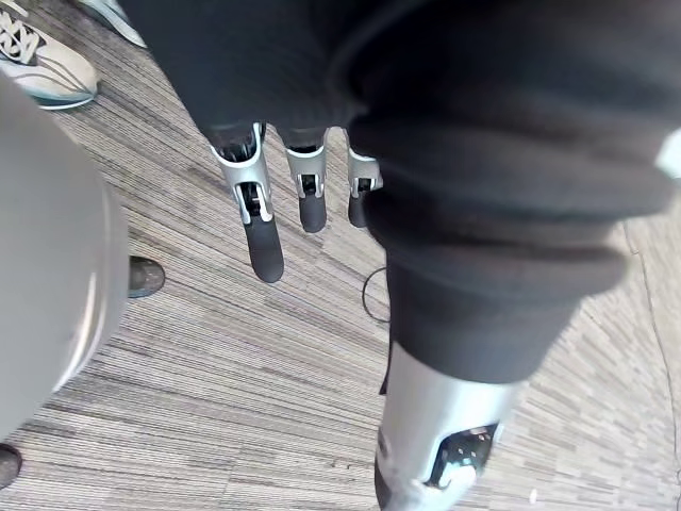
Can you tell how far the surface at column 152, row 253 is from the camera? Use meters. 0.535 m
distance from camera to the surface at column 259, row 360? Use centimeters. 64.1 cm
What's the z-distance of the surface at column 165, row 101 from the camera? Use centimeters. 53.9 cm
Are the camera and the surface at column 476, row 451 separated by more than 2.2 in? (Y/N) Y
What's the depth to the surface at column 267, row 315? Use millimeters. 648 mm
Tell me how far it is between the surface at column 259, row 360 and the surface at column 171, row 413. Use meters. 0.164 m
